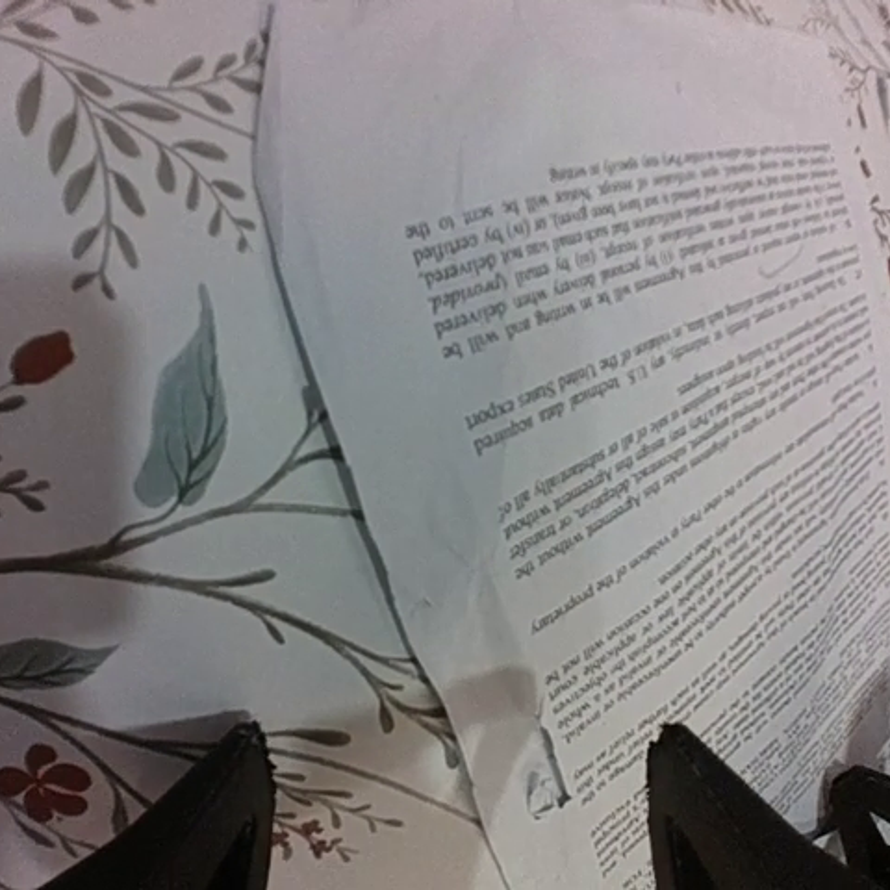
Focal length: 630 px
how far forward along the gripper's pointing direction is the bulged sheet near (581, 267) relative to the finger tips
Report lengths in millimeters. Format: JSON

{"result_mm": 63}

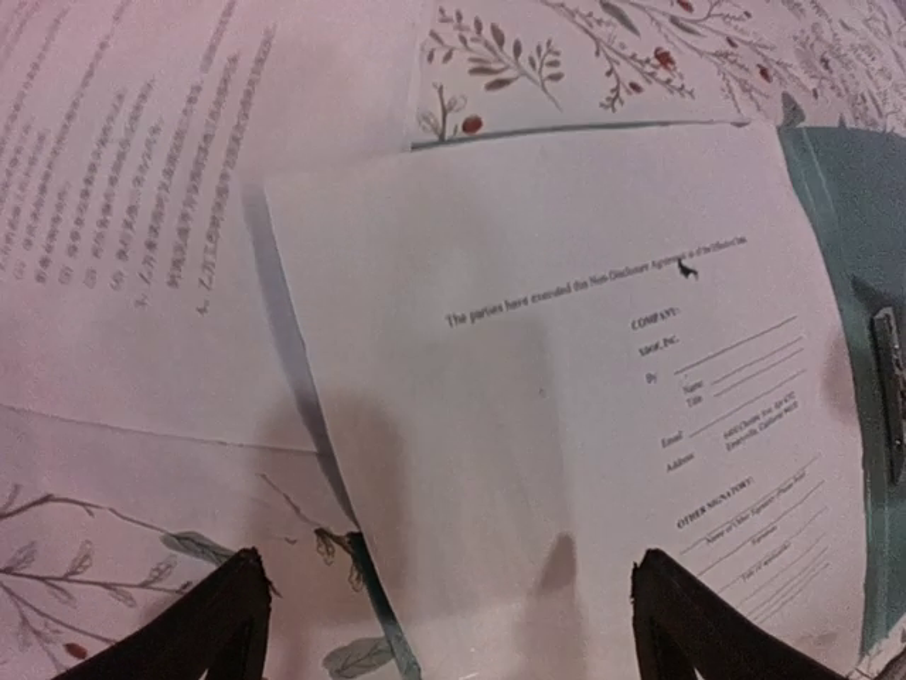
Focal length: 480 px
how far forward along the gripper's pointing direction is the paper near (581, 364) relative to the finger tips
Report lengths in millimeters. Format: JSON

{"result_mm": 58}

